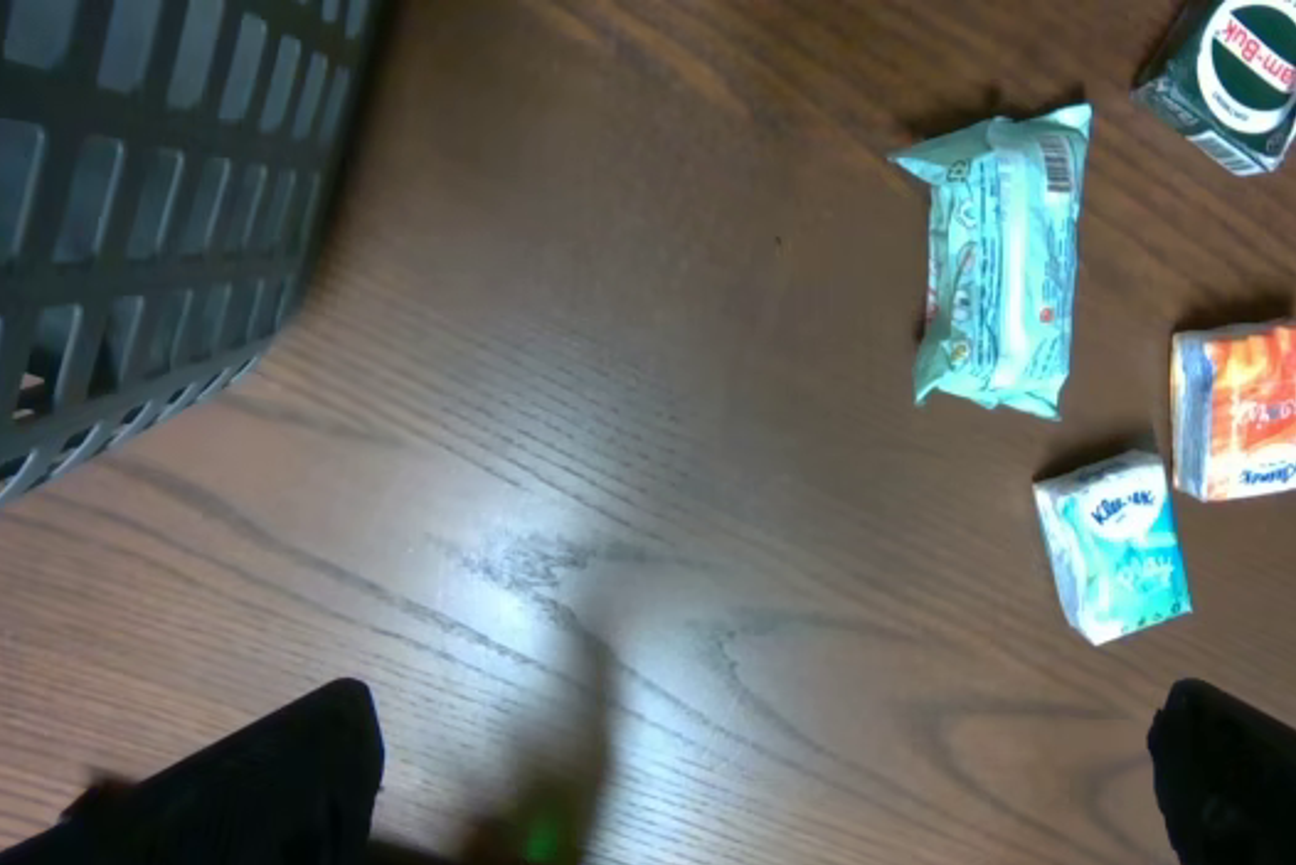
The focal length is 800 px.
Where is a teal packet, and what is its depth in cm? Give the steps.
Position in the image: (1004, 168)
Edge pixels: (968, 398), (993, 118)
Apparent span = sqrt((993 - 968)**2 + (398 - 118)**2) = 281 px
True span ~ 10.8 cm
Depth = focal length * true span / apparent span = 800 * 10.8 / 281 = 30.7 cm
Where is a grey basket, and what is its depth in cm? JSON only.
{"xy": [158, 109], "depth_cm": 16.9}
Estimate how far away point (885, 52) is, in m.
0.32
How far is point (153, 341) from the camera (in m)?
0.20
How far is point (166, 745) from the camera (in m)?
0.36
